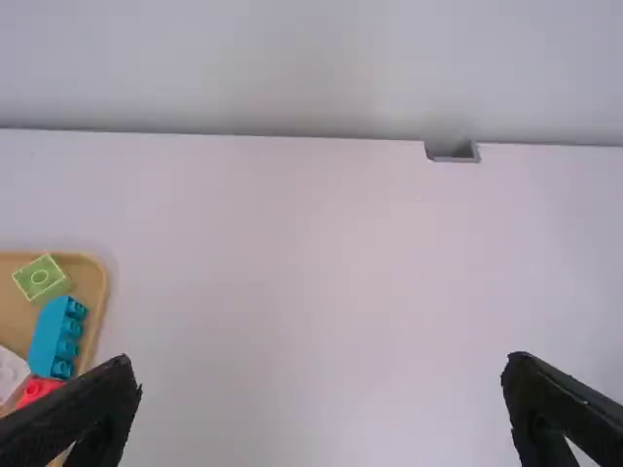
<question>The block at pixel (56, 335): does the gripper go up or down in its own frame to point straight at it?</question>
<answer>down</answer>
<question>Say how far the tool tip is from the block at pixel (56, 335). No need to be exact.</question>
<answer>28 cm</answer>
